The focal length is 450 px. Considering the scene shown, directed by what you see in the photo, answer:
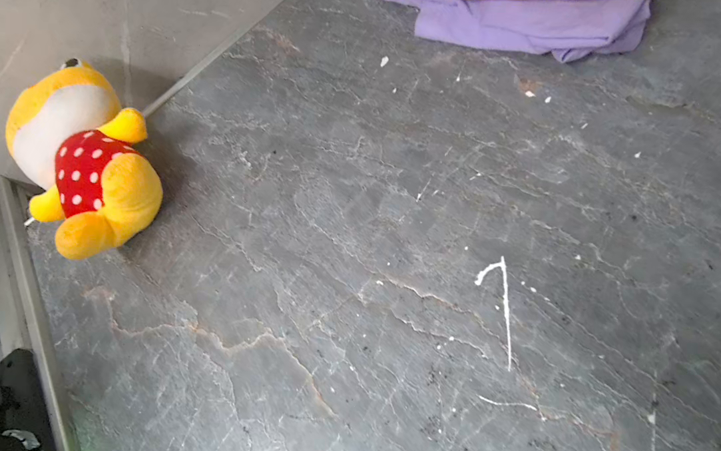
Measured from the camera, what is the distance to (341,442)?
28.4 centimetres

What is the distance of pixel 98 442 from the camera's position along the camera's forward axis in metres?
0.339

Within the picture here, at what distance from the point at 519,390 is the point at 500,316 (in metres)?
0.044

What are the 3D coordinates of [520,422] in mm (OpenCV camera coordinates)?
(94, 108, 257)

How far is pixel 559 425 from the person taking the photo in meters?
0.250

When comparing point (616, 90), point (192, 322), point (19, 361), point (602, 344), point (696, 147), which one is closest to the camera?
point (602, 344)

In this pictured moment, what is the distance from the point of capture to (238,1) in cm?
53.3

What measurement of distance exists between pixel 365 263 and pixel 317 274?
0.038 metres

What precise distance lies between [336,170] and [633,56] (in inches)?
9.26

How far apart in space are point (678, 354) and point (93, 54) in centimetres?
57.4

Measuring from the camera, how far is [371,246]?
0.333 metres

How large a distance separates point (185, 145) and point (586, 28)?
1.162ft

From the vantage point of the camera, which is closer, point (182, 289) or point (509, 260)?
point (509, 260)

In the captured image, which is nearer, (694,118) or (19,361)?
(694,118)

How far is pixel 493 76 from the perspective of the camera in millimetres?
358

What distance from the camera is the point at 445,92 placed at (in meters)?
0.366

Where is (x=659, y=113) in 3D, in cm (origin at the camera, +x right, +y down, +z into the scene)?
(20.4, -7.1, 30.4)

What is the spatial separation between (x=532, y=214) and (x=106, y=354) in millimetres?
350

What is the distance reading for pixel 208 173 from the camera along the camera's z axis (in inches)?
16.34

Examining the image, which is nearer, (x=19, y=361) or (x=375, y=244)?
(x=375, y=244)

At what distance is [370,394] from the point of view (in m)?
0.290

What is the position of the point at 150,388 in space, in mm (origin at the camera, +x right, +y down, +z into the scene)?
(-162, 118, 344)

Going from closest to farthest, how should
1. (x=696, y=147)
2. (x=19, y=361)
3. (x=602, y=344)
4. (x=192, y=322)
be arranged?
(x=602, y=344) → (x=696, y=147) → (x=192, y=322) → (x=19, y=361)
